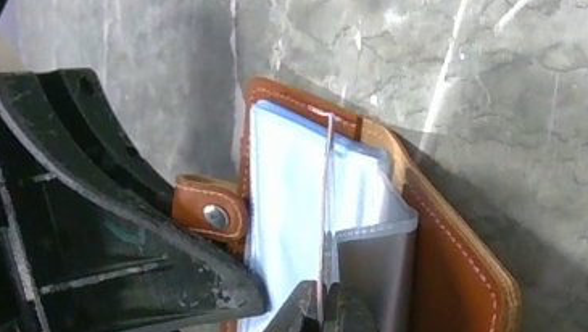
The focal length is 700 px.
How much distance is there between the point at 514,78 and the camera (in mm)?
148

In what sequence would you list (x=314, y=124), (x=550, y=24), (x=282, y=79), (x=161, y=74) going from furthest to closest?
(x=161, y=74)
(x=282, y=79)
(x=314, y=124)
(x=550, y=24)

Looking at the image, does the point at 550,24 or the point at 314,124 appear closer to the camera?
the point at 550,24

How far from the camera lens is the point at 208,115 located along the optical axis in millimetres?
304

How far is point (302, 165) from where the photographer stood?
0.677 ft

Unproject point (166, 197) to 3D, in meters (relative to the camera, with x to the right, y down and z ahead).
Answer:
(-0.047, 0.012, 0.265)

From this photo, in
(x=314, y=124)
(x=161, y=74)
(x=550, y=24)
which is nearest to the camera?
(x=550, y=24)

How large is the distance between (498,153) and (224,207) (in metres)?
0.11

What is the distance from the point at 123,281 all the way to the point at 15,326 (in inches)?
1.63

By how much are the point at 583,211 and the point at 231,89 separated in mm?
171

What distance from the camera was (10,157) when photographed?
0.25m

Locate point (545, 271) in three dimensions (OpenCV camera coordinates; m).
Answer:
(0.054, 0.023, 0.146)

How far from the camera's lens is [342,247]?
159 millimetres

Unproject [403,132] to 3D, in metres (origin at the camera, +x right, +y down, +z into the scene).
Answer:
(0.029, -0.009, 0.185)

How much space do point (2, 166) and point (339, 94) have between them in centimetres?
12.1

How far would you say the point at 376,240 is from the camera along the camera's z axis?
160mm

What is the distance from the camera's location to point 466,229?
0.16 m

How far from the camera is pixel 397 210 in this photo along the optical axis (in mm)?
168

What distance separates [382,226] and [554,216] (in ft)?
0.14

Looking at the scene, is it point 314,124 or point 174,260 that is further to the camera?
point 174,260

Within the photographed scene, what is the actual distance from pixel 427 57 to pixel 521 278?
0.06m

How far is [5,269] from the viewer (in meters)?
0.26

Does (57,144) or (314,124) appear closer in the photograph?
(314,124)
